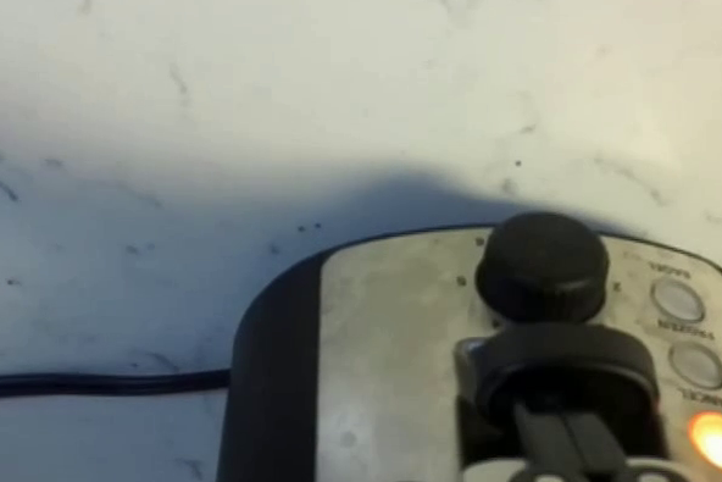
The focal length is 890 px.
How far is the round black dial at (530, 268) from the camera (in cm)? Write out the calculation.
Physical span ≈ 2.8 cm
Endpoints: (477, 268), (609, 268)
Apparent span = 609 − 477 = 132 px
Distance from the camera = focal length × physical span / apparent span = 890 × 2.8 / 132 = 18.9 cm
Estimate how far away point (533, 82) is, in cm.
20.9
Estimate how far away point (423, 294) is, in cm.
20.1
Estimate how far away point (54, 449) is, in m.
0.308
